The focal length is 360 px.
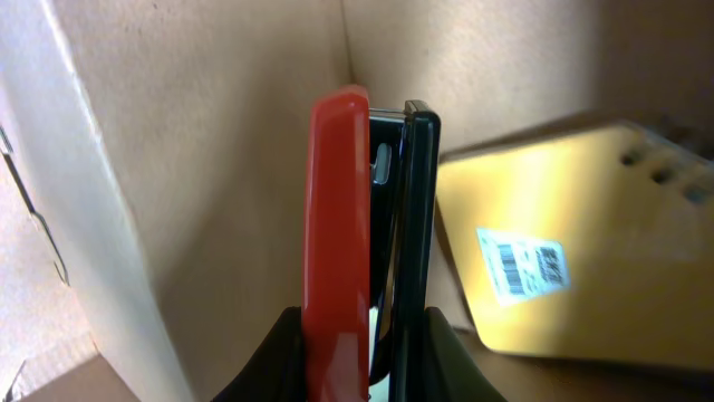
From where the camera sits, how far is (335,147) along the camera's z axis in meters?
0.070

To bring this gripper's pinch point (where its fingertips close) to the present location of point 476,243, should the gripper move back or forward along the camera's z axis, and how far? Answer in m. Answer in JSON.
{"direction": "forward", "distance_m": 0.032}

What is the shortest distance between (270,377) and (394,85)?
11.1 centimetres

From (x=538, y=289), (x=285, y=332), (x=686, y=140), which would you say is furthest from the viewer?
(x=538, y=289)

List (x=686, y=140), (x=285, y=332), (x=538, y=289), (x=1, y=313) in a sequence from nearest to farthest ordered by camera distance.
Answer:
(x=285, y=332) → (x=686, y=140) → (x=538, y=289) → (x=1, y=313)

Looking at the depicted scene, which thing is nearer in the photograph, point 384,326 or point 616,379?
point 384,326

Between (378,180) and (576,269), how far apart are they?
77 mm

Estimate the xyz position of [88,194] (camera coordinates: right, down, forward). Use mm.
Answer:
(-70, -2, 92)

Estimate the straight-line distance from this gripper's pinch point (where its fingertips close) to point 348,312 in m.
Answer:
0.026

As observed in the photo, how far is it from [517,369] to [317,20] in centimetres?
14.9

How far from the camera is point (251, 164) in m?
0.107

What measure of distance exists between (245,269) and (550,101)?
0.108 m

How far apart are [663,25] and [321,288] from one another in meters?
0.111

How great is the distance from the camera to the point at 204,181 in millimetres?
95

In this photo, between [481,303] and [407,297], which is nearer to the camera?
[407,297]

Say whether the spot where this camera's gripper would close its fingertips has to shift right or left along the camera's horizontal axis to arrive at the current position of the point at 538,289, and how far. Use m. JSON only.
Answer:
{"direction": "right", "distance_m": 0.061}

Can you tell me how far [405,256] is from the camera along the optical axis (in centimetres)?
7.9

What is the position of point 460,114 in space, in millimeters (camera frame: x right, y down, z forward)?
(36, -31, 129)

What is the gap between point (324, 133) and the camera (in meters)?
0.070

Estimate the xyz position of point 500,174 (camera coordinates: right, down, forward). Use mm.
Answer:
(45, -9, 116)

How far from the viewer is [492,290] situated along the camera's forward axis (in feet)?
0.429

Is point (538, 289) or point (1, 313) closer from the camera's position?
point (538, 289)

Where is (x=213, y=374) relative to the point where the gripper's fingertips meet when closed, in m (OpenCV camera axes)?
(-0.041, 0.015, 0.007)

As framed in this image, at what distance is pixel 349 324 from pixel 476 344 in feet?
0.321

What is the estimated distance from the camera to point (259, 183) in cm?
11.0

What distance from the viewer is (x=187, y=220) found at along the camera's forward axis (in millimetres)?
92

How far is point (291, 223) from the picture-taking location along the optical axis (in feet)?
0.404
